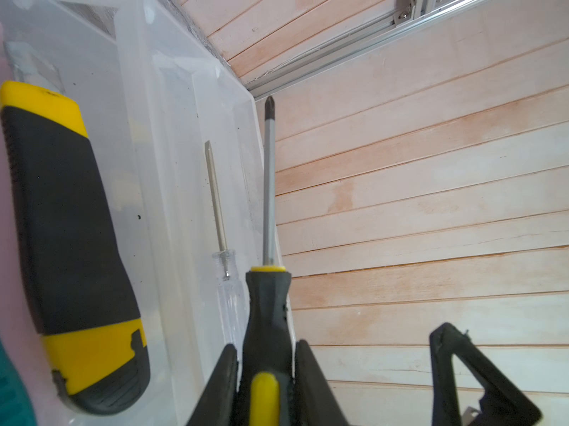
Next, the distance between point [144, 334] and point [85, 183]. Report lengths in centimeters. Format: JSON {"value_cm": 7.7}
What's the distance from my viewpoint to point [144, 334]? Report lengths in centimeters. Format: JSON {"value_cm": 12.0}
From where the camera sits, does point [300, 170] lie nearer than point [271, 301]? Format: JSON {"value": false}
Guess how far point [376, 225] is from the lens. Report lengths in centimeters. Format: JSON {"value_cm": 51.4}
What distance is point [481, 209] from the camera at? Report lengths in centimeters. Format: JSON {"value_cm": 46.3}
